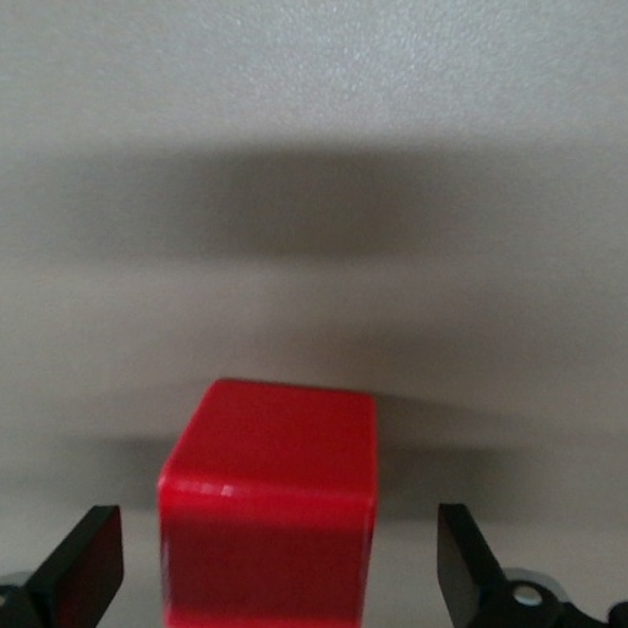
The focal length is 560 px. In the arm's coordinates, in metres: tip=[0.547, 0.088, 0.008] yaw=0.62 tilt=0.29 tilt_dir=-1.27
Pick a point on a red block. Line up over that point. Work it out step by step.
Red block: at (270, 526)
Where the gripper would land: (279, 519)
Gap right in the image ≈ 0.005 m
Gap up in the image ≈ 0.032 m
Image right, in the arm's axes = (cos(yaw), sin(yaw)) = (cos(0.62), sin(0.62)) = (0.814, 0.581)
Image up, in the arm's axes = (-sin(yaw), cos(yaw)) = (-0.581, 0.814)
Move = gap right × image right + gap up × image up = 0.005 × (0.814, 0.581) + 0.032 × (-0.581, 0.814) = (-0.015, 0.029) m
New position = tip + move = (0.547, 0.088) + (-0.015, 0.029) = (0.532, 0.117) m
Length of the move = √((-0.015)² + 0.029²) = 0.033 m
Lined up to begin with (within 0.02 m)? 0.033 ≥ 0.02, so no
